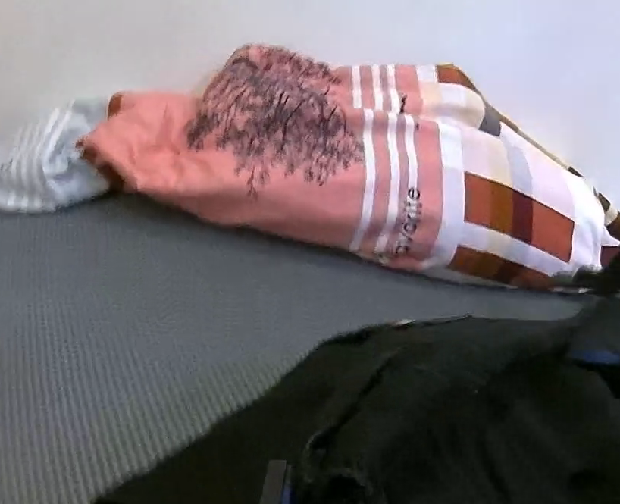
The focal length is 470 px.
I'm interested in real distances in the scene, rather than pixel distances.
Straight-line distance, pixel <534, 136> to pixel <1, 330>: 661 mm.
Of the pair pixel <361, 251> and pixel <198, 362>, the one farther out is pixel <361, 251>.
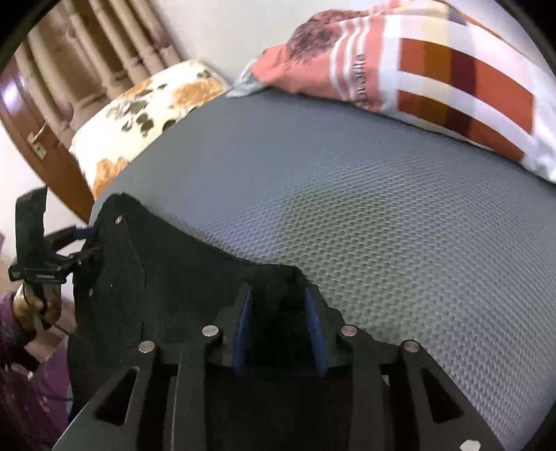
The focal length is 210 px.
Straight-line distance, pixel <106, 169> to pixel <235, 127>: 485 mm.
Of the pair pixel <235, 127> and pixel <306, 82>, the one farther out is pixel <235, 127>.
